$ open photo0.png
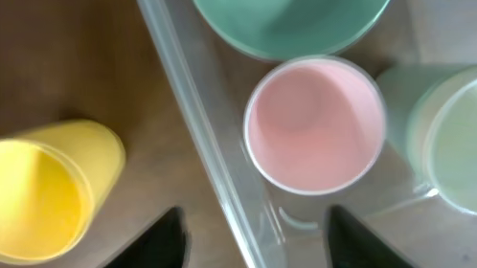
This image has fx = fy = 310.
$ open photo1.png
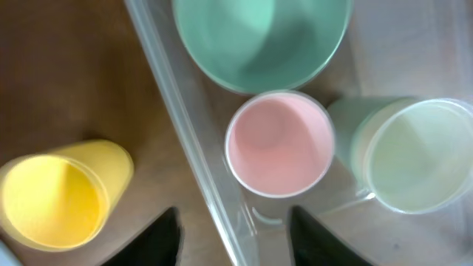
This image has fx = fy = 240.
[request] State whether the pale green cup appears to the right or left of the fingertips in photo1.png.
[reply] right
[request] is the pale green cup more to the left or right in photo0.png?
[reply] right
